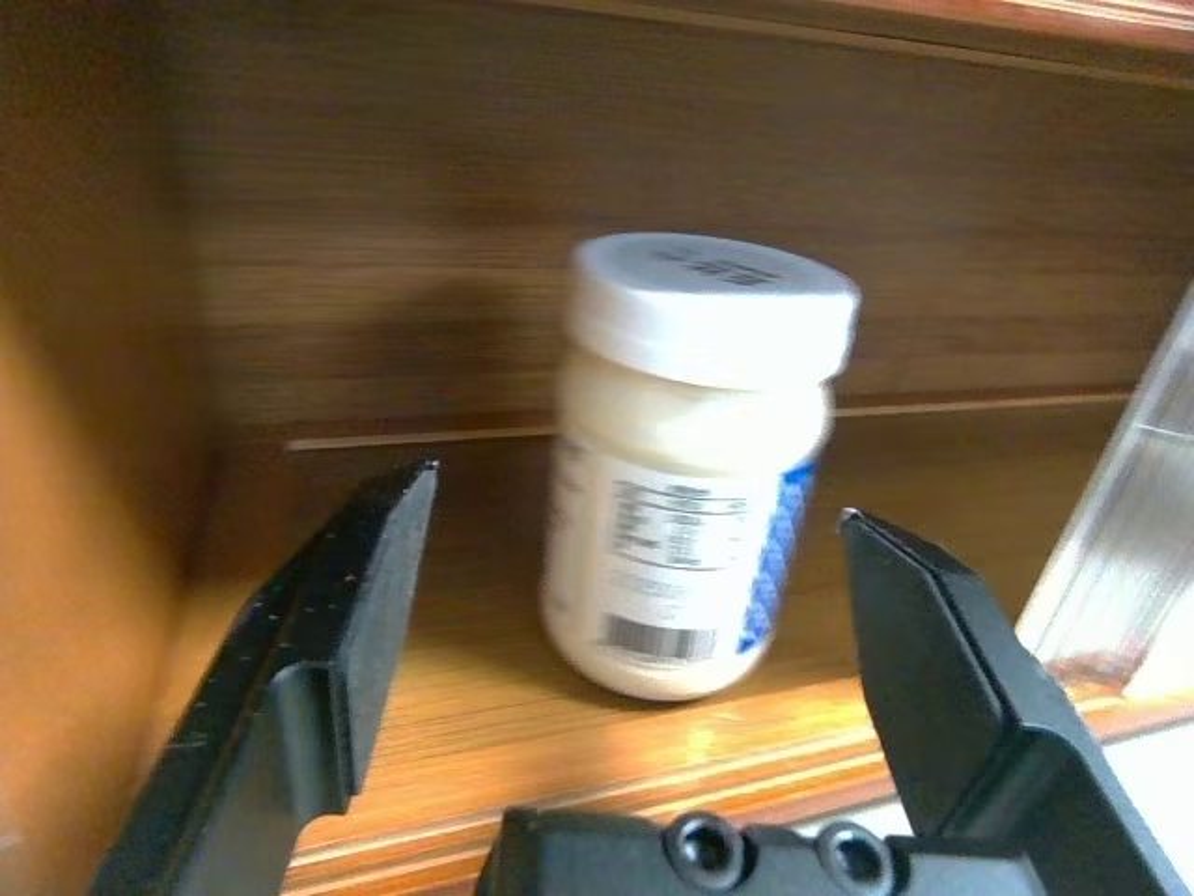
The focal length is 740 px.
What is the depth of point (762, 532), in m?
0.153
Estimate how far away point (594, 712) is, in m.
0.168
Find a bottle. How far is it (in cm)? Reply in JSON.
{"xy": [696, 467], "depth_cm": 14.1}
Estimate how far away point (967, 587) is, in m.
0.086
